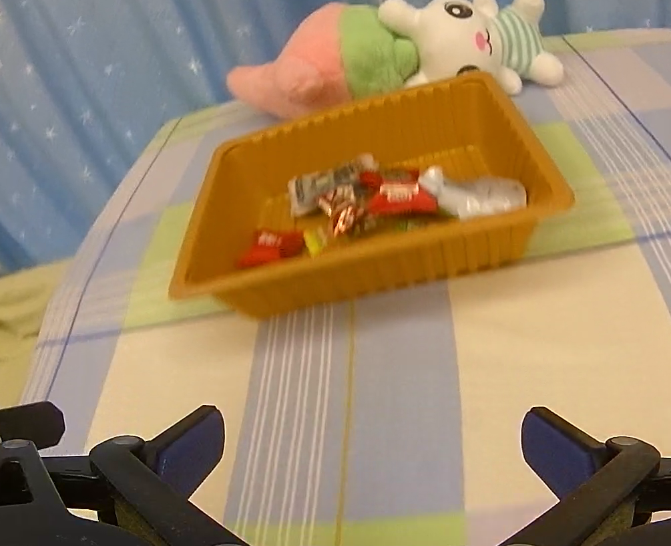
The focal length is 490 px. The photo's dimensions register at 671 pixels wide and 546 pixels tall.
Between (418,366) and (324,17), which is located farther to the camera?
(324,17)

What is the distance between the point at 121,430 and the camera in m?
0.357

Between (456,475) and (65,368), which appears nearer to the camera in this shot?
(456,475)

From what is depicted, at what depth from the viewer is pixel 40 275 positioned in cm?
95.9

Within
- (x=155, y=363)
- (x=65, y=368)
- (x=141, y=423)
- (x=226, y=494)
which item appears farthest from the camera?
(x=65, y=368)

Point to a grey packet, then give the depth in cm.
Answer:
[324,184], 44.5 cm

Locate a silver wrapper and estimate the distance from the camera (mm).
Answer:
[481,194], 342 mm

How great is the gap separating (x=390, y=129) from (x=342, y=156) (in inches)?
2.07

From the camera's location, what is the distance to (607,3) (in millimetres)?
576

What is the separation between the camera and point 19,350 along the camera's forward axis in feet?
3.525

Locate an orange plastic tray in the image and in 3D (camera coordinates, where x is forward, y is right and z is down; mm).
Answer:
[481, 124], at (431, 132, -137)

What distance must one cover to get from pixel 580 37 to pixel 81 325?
2.316ft

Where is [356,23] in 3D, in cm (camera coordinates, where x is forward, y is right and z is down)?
(48.1, 1.8, -26.2)

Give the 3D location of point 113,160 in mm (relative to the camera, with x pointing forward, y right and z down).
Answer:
(902, -439, -224)

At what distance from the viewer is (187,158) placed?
2.098 ft

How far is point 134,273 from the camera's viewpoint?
49.0 cm

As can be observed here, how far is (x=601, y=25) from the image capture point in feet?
1.971

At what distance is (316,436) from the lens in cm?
30.4

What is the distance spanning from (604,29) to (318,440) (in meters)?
0.694

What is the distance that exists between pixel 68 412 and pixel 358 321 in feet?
0.898
